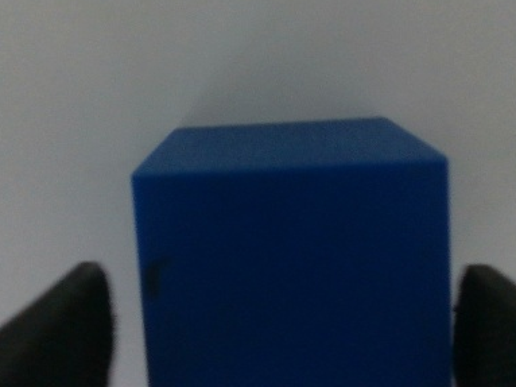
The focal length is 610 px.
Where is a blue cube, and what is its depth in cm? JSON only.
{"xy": [291, 251], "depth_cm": 10.9}
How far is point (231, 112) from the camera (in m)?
0.161
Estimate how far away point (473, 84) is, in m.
0.157
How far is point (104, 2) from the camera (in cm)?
16.0
